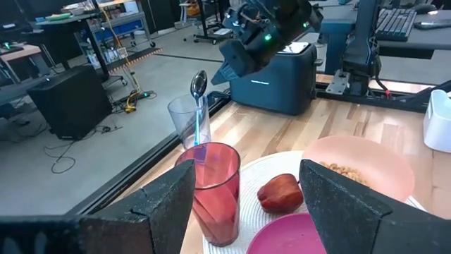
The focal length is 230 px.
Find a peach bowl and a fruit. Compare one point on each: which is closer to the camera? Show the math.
Peach bowl: at (349, 151), depth ≈ 45.9 cm
Fruit: at (279, 195), depth ≈ 37.5 cm
Compare the depths: 37.5 < 45.9
Closer: fruit
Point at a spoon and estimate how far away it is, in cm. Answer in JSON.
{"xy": [198, 87], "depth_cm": 50.9}
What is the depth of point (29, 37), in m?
2.536
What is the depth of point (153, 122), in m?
2.454
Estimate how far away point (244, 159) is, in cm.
53.6
